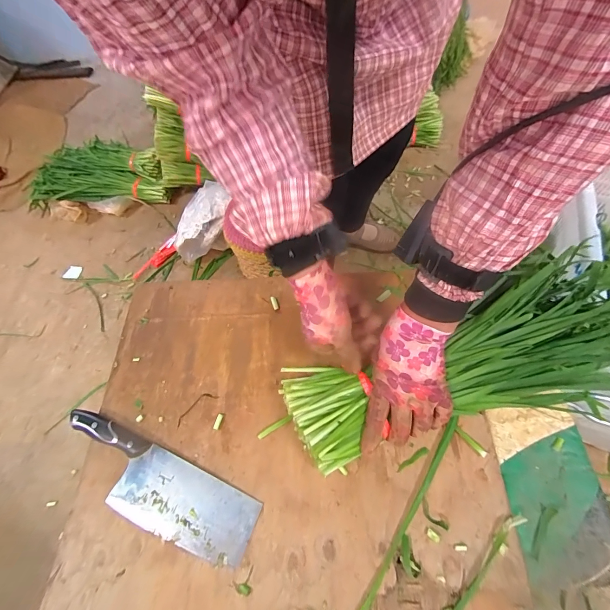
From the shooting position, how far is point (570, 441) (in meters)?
0.40

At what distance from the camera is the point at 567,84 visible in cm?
18.1

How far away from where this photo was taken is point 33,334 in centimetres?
95.6

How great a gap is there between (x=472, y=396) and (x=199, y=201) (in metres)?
0.90

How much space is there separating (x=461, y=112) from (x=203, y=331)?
5.699 feet

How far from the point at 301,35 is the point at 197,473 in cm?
52.2

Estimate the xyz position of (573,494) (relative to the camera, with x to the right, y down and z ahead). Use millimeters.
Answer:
(314, 221, 376)

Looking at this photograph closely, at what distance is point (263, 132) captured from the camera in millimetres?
283

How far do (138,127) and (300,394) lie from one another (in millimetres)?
1669

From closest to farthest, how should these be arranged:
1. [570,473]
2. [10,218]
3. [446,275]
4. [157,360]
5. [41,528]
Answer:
[446,275] → [570,473] → [157,360] → [41,528] → [10,218]

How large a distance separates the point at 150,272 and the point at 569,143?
1.07m

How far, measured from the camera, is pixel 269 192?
29.9cm

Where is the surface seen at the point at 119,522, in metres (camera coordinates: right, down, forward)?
(-0.224, 0.263, 0.389)

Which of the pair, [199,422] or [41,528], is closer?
[199,422]

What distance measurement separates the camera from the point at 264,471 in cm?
40.3

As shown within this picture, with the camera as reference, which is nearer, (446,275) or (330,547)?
(446,275)

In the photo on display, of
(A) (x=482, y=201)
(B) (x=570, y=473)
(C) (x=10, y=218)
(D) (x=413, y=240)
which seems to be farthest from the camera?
(C) (x=10, y=218)

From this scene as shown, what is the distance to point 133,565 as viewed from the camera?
1.200 ft

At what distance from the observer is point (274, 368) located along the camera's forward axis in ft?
1.53

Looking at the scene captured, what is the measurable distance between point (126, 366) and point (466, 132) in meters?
0.52

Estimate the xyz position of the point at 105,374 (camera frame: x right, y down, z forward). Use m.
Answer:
(-0.552, 0.192, 0.889)

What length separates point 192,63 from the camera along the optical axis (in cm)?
23.0

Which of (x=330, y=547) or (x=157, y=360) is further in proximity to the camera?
(x=157, y=360)
